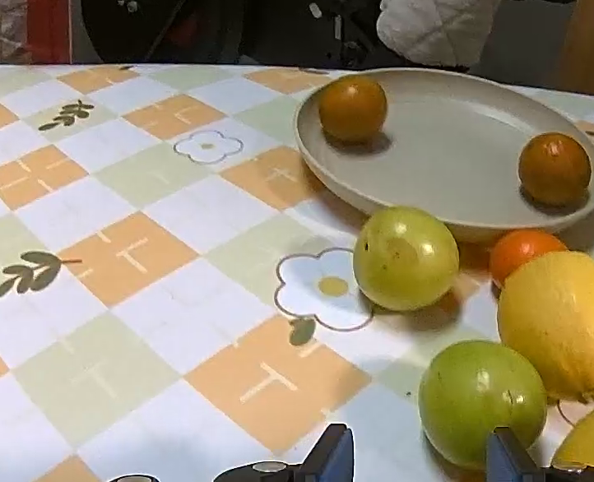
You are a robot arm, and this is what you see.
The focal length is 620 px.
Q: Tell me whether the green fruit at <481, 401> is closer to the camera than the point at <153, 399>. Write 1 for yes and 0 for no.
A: 1
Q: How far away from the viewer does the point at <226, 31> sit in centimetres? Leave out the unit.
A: 122.3
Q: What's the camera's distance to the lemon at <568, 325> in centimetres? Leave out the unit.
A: 21.3
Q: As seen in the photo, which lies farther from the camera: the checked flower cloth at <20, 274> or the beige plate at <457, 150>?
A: beige plate
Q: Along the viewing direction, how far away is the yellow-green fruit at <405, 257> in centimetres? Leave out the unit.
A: 25.6
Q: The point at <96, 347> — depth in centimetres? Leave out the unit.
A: 25.7
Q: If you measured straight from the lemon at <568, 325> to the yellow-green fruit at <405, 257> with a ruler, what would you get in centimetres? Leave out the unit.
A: 7.4
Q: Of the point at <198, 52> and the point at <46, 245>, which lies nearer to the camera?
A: point at <46, 245>
